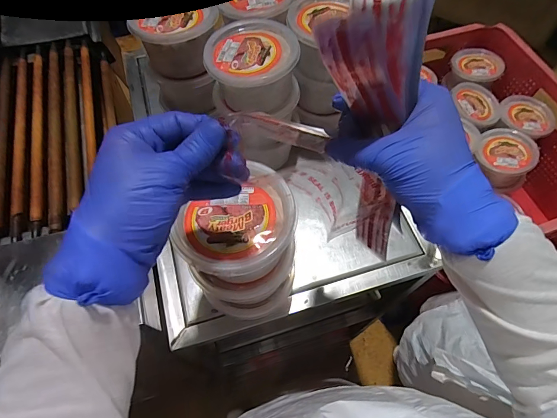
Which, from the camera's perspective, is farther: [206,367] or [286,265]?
[206,367]

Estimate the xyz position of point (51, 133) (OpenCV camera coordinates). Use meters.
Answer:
(-0.359, -0.119, 0.567)

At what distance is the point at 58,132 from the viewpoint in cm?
57.0

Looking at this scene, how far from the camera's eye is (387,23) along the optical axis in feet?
0.711

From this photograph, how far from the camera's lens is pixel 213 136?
0.232 meters

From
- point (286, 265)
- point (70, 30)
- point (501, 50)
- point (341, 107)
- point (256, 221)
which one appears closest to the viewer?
point (341, 107)

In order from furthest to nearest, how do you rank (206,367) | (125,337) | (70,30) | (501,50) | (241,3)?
1. (206,367)
2. (501,50)
3. (70,30)
4. (241,3)
5. (125,337)

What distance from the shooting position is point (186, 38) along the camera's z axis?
0.481 metres

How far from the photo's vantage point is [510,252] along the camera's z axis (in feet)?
0.735

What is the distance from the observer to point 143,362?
1060 millimetres

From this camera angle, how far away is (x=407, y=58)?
220mm

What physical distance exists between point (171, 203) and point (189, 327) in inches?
13.37

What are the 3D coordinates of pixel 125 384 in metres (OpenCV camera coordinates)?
(-0.097, 0.111, 0.227)

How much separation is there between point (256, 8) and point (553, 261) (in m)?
0.477

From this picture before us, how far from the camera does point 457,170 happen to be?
22.3cm

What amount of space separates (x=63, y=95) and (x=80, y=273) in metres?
0.537

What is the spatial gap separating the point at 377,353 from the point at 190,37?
119.6 centimetres

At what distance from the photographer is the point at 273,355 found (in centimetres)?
109.7

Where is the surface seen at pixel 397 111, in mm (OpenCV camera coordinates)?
(79, -65, 238)

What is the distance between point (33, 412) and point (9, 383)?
20 mm

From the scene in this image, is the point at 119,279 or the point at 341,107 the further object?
the point at 341,107

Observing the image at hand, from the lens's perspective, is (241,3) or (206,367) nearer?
(241,3)

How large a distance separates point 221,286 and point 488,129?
77.7 centimetres
